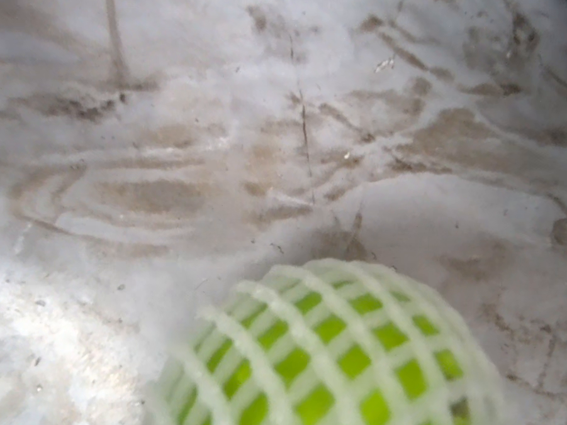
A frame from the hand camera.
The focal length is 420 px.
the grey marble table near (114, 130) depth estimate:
12.5 centimeters
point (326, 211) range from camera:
12.9 centimeters
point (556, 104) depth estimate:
13.1 centimeters
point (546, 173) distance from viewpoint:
13.2 centimeters
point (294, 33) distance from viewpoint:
12.6 centimeters
